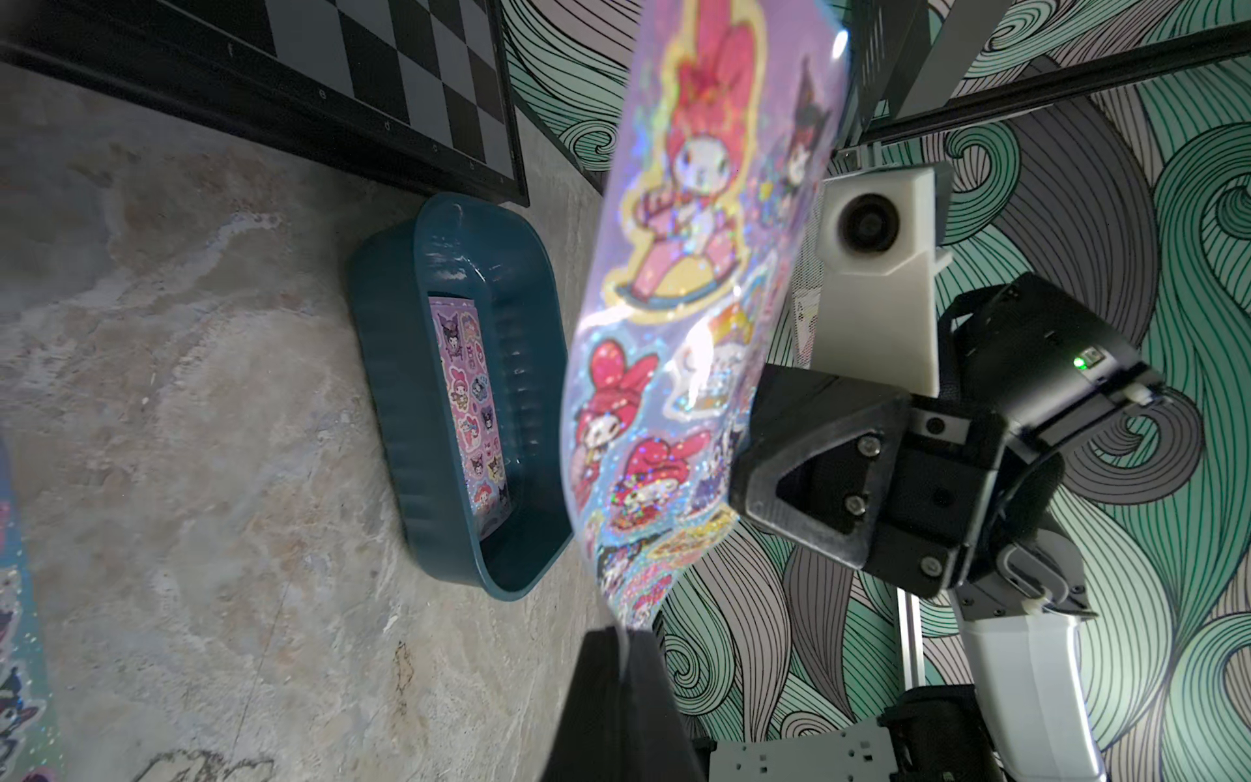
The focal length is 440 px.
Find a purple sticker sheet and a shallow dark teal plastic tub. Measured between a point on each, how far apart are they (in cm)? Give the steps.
Purple sticker sheet: pixel (471, 400), depth ≈ 35.5 cm
Shallow dark teal plastic tub: pixel (471, 251), depth ≈ 35.6 cm
Gap across the image ≈ 11.3 cm
Depth gap = 35.6 - 35.5 = 0.1 cm
Distance = √(gap across the image² + depth gap²) = √(11.3² + 0.1²) = 11.3 cm
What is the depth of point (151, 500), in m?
0.172
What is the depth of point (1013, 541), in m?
0.231
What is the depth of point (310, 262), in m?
0.244
